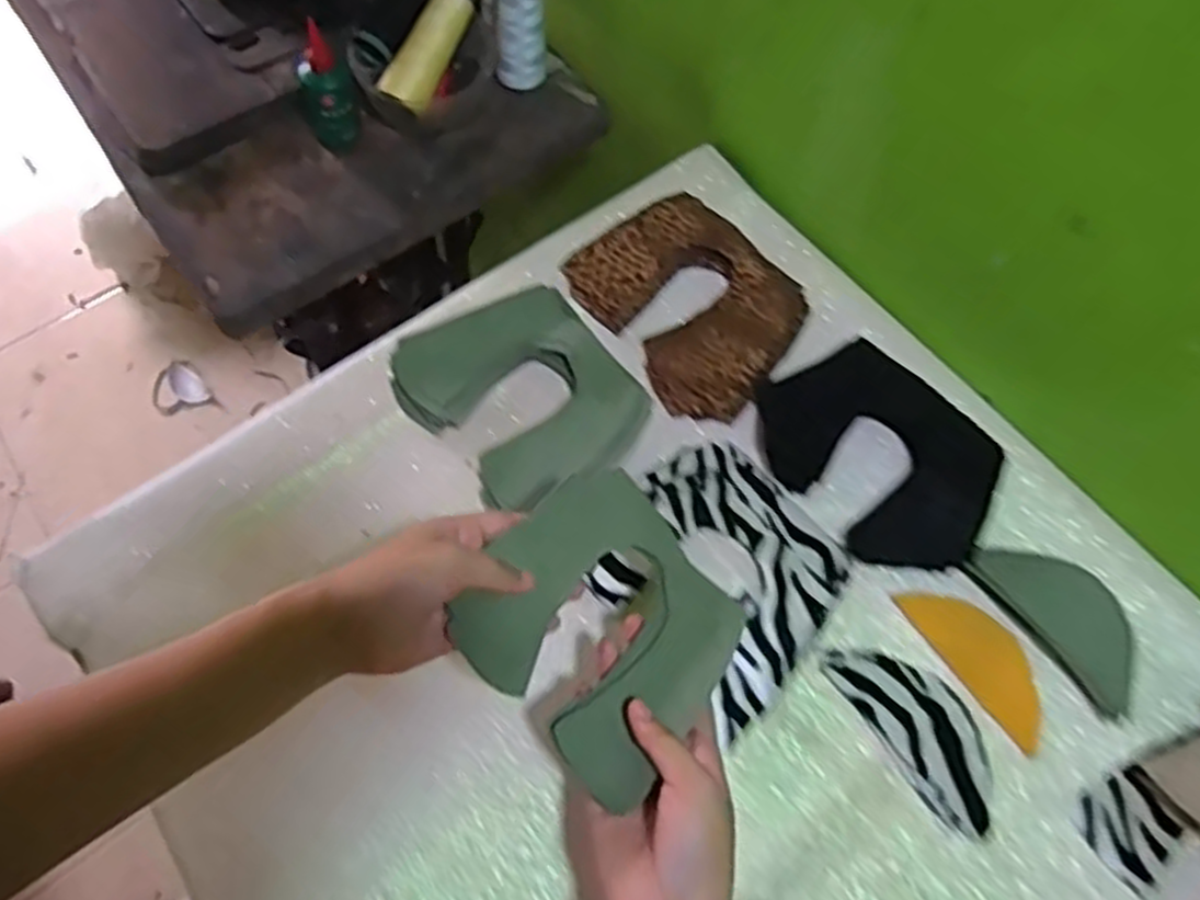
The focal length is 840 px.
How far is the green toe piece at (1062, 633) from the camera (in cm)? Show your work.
Endpoints: (976, 550), (1128, 712)
Actual size ≈ 14.1 cm
Size in the image = √((1128 - 976)² + (712 - 550)²) = 222 px
Distance from the camera = focal length · actual size / size in the image = 840 · 14.1 / 222 = 53.4 cm
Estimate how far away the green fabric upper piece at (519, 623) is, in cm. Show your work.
Endpoints: (509, 528), (693, 727)
Actual size ≈ 14.6 cm
Size in the image = √((693 - 509)² + (727 - 528)²) = 271 px
Distance from the camera = focal length · actual size / size in the image = 840 · 14.6 / 271 = 45.3 cm
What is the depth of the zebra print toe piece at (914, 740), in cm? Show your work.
Endpoints: (836, 650), (984, 840)
Actual size ≈ 14.7 cm
Size in the image = √((984 - 836)² + (840 - 650)²) = 241 px
Distance from the camera = focal length · actual size / size in the image = 840 · 14.7 / 241 = 51.2 cm
